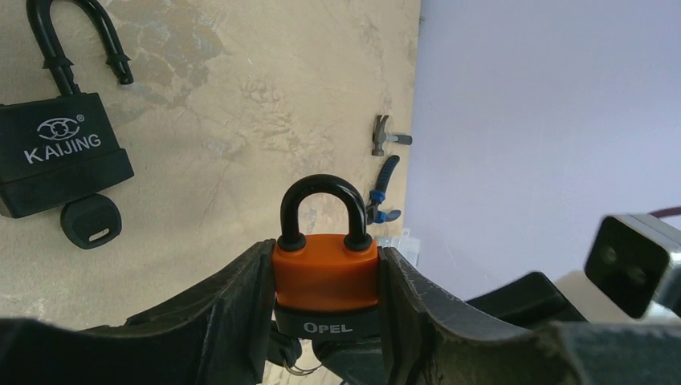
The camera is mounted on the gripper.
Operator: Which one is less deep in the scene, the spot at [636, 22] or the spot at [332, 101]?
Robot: the spot at [332, 101]
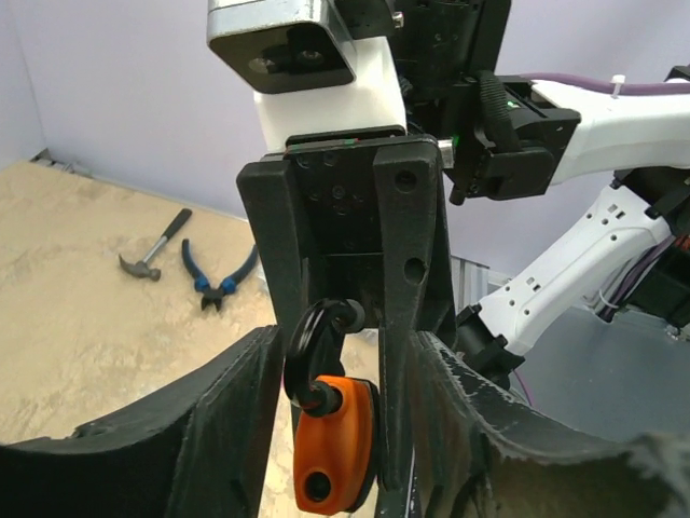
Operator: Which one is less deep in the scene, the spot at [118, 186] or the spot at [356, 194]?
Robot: the spot at [356, 194]
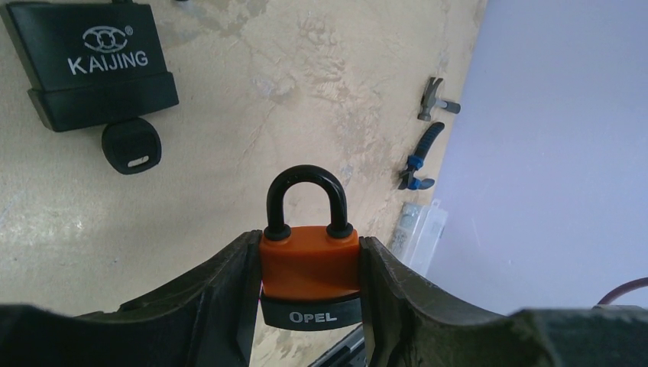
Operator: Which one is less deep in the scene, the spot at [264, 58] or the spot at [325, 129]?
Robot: the spot at [264, 58]
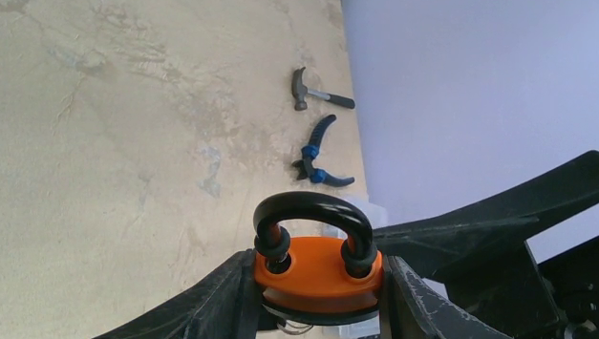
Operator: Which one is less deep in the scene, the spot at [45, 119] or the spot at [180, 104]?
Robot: the spot at [45, 119]
